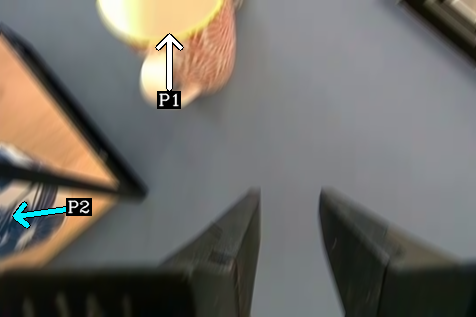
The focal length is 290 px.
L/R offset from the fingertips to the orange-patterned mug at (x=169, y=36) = Left 7.4 cm
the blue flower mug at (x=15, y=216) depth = 14.1 cm
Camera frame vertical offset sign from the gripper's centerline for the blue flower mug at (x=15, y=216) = Down
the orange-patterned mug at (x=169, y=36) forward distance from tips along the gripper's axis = 10.0 cm
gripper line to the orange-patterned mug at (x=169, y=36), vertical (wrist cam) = Up 6.5 cm
